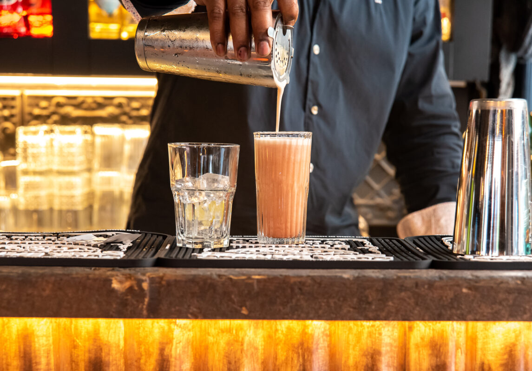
Measured point to point, the black rubber bar mat at (301,255) and the tall ridged glass at (282,186) are 13.3 centimetres apart.
The distance from the camera to the stainless steel cocktail shaker at (200,56) is 104.5 centimetres.
The black rubber bar mat at (301,255) sits 90.7 centimetres from the camera.
